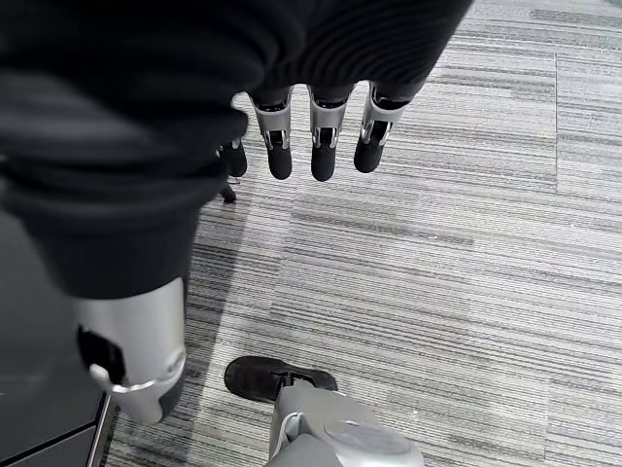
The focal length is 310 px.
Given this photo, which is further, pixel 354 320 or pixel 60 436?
pixel 354 320

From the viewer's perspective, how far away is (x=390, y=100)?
0.358 feet

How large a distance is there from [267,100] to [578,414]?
2.168 ft

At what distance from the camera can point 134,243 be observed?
66 millimetres

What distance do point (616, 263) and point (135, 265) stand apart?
0.73 metres

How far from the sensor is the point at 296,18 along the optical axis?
0.06m

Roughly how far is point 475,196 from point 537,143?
0.520ft

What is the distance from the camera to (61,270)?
65 mm

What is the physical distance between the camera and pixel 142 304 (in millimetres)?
74

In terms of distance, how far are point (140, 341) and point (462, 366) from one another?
1.874ft

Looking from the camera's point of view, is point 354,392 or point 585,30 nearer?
point 354,392

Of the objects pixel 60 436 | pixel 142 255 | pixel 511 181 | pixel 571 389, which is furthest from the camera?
pixel 511 181

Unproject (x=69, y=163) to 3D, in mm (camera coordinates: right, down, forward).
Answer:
(-40, -15, 55)

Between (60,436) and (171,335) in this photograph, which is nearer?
(171,335)

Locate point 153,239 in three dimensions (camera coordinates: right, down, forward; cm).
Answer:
(-3.2, -0.2, 6.8)

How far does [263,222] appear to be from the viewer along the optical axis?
2.074 ft

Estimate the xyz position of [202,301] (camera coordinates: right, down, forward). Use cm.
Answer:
(-18.6, 10.7, 61.3)

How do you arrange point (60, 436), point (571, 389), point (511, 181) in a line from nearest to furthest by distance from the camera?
point (60, 436) → point (571, 389) → point (511, 181)

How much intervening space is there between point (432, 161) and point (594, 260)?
1.050 ft

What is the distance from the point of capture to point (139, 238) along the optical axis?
0.217 ft

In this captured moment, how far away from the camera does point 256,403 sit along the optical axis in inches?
21.65

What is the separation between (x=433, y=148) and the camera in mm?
614

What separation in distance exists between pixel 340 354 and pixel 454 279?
244 millimetres
